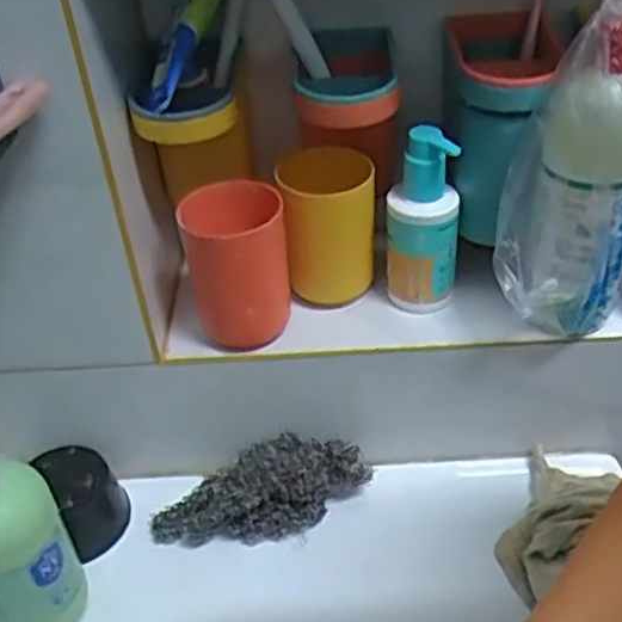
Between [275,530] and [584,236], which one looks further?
[275,530]

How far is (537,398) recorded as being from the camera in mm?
574

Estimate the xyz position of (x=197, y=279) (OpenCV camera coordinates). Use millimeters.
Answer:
(-75, -21, 524)

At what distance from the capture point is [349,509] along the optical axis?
573mm

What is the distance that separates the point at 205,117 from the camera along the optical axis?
48.3 centimetres

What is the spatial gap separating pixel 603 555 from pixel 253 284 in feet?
0.881

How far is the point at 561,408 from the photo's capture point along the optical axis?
0.584 metres

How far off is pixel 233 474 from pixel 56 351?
0.487ft

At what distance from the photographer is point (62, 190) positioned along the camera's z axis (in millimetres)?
466

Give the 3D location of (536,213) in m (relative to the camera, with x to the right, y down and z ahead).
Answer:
(0.145, -0.063, 0.495)

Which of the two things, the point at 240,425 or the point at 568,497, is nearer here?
the point at 568,497

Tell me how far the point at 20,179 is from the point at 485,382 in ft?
1.093

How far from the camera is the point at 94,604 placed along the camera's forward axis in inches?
21.02

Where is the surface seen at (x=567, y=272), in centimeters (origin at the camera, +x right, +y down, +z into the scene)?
(16.5, -2.5, 49.4)

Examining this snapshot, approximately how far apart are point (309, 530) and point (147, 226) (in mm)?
248

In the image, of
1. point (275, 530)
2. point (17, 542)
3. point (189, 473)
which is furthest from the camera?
point (189, 473)

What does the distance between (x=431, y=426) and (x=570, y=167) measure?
0.739ft

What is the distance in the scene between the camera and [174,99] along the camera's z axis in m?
0.479

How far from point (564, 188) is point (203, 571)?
35.6cm

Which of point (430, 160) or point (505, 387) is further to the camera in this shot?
point (505, 387)

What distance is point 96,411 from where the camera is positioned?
0.577 metres

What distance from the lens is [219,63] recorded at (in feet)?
1.805

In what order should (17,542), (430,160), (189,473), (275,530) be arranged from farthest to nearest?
(189,473)
(275,530)
(430,160)
(17,542)
